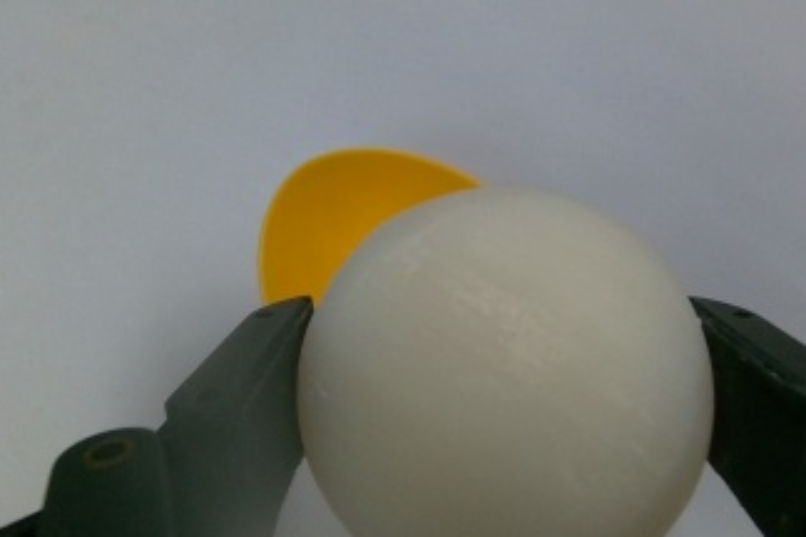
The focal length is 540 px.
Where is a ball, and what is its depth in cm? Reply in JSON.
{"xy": [506, 391], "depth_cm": 7.1}
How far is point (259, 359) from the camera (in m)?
0.076
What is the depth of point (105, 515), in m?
0.054
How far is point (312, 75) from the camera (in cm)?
22.7
